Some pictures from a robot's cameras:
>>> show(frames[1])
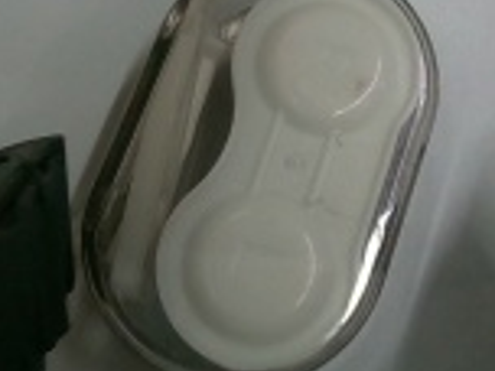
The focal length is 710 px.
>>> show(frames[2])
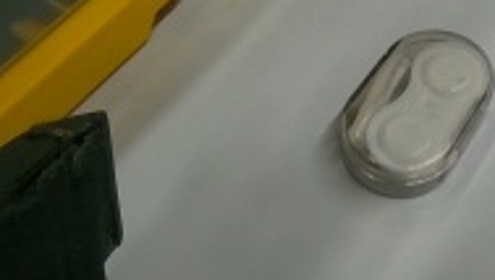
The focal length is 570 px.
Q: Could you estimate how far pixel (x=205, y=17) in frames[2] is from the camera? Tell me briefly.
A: 25.0 cm from the camera.
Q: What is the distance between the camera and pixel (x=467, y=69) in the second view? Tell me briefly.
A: About 18.9 cm.
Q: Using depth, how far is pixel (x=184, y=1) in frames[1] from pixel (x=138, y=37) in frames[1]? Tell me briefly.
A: Approximately 2.0 cm.
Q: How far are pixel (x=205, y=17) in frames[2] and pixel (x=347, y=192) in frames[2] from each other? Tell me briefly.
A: The distance is about 10.4 cm.
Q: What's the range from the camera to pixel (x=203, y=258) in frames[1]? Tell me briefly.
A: I'd estimate 9.3 cm.
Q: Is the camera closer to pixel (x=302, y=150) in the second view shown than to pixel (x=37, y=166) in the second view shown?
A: no
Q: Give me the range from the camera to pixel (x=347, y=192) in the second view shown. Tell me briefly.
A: I'd say 19.5 cm.
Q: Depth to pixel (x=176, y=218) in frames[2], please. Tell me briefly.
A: Somewhere near 20.3 cm.
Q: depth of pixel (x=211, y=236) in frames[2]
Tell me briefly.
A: It's 19.7 cm away.
